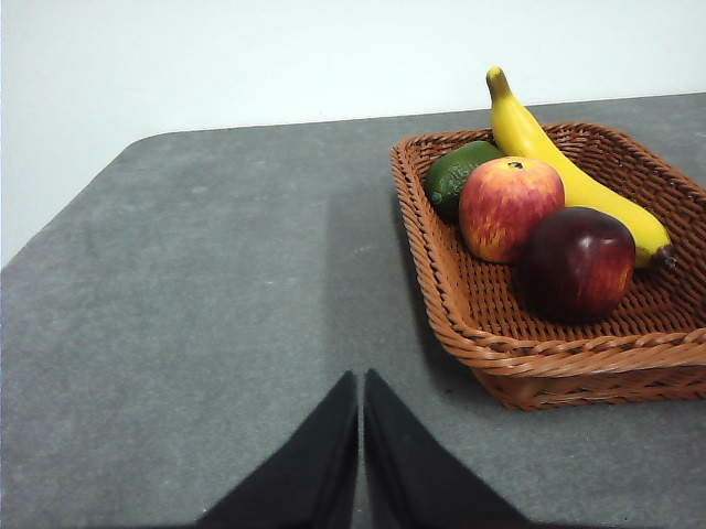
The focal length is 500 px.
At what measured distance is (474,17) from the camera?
649 millimetres

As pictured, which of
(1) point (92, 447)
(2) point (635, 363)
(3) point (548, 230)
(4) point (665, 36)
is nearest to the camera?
(2) point (635, 363)

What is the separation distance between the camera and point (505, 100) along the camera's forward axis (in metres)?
0.40

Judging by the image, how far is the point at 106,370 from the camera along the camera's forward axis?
0.981 ft

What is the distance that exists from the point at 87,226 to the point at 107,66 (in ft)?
0.97

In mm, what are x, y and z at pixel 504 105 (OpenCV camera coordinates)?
(115, -128, 402)

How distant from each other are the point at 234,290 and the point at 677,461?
282 millimetres

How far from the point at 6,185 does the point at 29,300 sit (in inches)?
18.08

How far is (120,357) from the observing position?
30.9 centimetres

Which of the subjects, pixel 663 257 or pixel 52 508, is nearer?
pixel 52 508

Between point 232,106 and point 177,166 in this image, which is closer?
point 177,166

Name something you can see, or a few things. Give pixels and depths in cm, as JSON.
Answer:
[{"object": "dark maroon plum", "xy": [578, 263], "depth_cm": 26.7}, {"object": "brown wicker basket", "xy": [519, 355], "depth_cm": 21.3}, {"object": "yellow banana", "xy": [589, 192], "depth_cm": 35.4}, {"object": "green fruit", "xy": [458, 177], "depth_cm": 38.1}, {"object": "red-orange fruit", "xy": [510, 205], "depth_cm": 31.8}]

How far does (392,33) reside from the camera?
652 millimetres

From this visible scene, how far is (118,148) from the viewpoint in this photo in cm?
70.4

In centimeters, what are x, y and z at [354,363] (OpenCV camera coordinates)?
(-0.4, 5.8, 29.4)

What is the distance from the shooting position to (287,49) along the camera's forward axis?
0.65 m

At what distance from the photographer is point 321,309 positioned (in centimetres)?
34.0

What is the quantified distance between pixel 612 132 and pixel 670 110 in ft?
1.08
